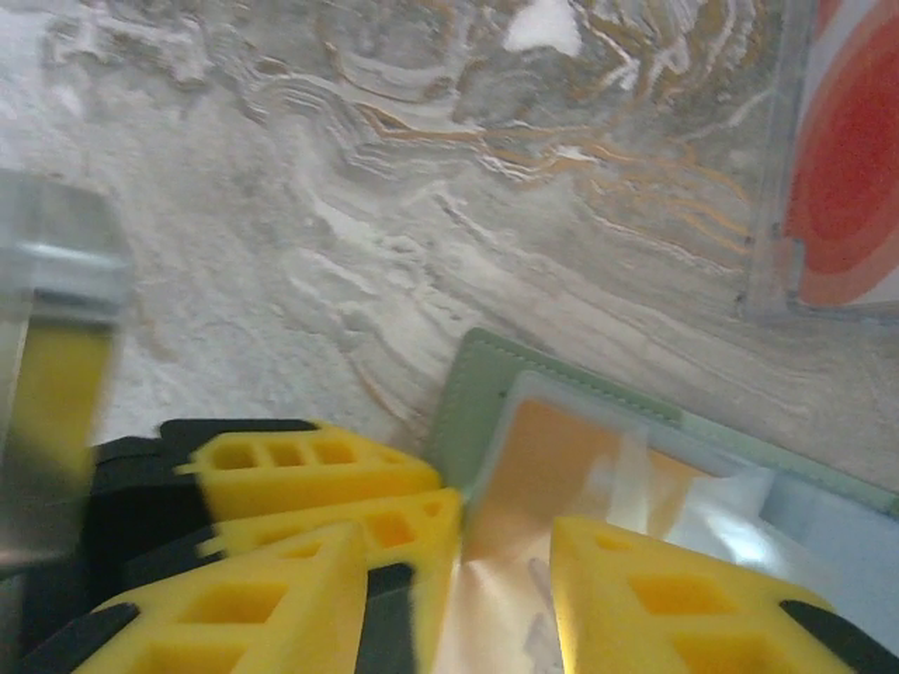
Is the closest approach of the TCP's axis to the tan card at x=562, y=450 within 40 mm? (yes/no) yes
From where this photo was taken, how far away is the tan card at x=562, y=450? ~134 mm
